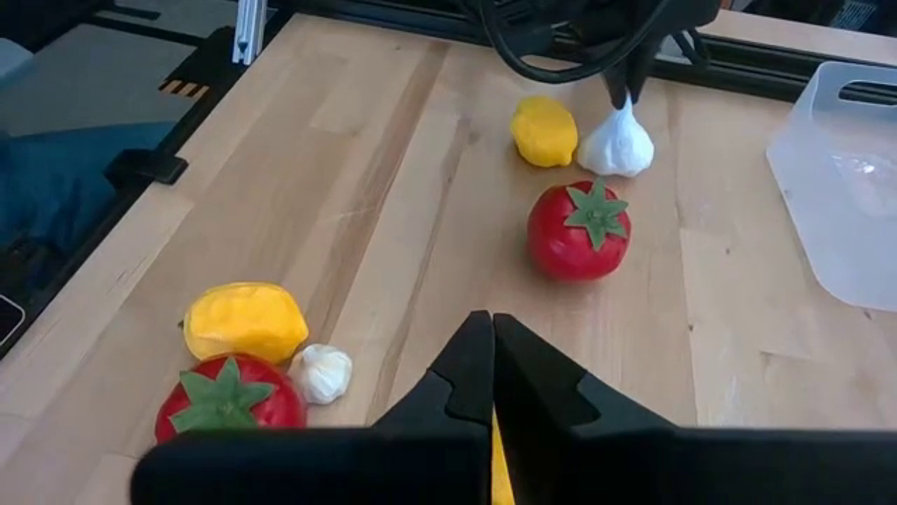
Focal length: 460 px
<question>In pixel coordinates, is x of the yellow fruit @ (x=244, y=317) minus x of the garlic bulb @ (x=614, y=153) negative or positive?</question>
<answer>negative</answer>
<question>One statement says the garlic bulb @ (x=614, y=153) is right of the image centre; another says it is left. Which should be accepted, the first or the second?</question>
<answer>the first</answer>
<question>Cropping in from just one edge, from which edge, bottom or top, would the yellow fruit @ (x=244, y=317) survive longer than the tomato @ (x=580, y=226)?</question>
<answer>top</answer>
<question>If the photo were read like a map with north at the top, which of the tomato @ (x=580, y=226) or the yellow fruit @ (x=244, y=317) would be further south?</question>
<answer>the yellow fruit</answer>
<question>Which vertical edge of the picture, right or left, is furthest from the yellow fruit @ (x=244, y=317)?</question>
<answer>right</answer>
